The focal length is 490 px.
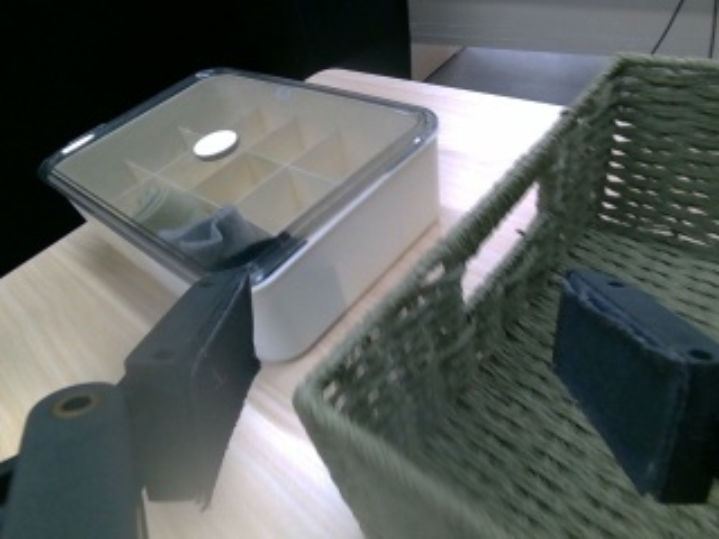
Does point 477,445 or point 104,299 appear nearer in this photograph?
point 477,445

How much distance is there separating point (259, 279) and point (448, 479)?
13.8cm

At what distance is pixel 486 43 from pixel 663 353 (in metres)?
1.73

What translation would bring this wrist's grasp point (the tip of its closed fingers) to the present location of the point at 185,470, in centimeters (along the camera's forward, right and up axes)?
(-4.2, -3.4, -2.1)

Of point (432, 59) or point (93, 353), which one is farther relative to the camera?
point (432, 59)

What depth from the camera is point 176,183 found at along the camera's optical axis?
1.452 ft

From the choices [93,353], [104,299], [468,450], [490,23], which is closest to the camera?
[468,450]

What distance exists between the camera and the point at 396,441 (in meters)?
0.22

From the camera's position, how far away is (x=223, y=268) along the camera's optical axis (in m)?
0.29

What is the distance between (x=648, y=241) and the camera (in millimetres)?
317

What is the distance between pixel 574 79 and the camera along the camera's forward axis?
1729 millimetres

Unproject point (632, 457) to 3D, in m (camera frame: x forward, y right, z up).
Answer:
(0.075, 0.043, -0.029)

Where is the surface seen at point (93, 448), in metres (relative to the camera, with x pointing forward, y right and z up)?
(0.057, -0.032, -0.021)

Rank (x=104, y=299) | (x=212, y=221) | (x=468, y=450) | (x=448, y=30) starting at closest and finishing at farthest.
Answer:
(x=468, y=450) → (x=212, y=221) → (x=104, y=299) → (x=448, y=30)

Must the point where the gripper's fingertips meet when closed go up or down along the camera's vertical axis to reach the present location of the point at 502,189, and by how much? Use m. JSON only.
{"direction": "up", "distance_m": 0.043}

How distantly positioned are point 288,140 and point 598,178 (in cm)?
26.8

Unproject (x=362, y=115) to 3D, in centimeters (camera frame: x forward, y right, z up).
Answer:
(38.9, 0.3, 12.3)

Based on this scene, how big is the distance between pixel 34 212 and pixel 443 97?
104.9cm

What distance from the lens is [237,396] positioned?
8.7 cm

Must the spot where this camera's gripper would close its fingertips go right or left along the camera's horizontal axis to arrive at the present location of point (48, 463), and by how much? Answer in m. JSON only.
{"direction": "left", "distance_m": 0.045}

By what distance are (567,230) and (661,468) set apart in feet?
0.82

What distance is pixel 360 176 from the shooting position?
0.30m

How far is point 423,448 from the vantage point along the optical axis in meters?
0.25

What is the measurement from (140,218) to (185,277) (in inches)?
3.12

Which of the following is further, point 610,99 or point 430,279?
point 610,99

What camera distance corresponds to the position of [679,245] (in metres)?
0.31

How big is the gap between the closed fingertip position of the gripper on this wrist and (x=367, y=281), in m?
0.22
